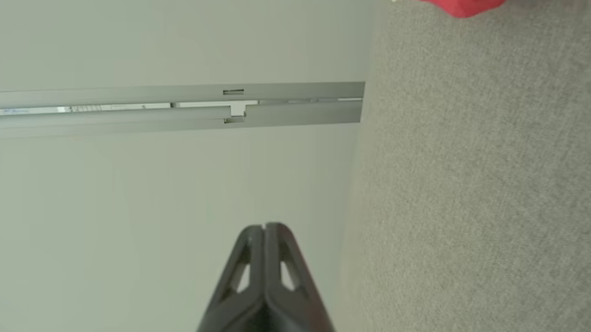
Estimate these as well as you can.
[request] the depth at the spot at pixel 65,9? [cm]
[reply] ~60.9 centimetres
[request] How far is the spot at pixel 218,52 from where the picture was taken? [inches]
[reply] ~26.7 inches
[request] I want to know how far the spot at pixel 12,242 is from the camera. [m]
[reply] ~0.765 metres
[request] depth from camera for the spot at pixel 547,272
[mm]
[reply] ~174 millimetres
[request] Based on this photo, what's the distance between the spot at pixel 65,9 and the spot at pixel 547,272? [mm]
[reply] ~673 millimetres
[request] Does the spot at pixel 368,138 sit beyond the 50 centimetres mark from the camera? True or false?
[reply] False
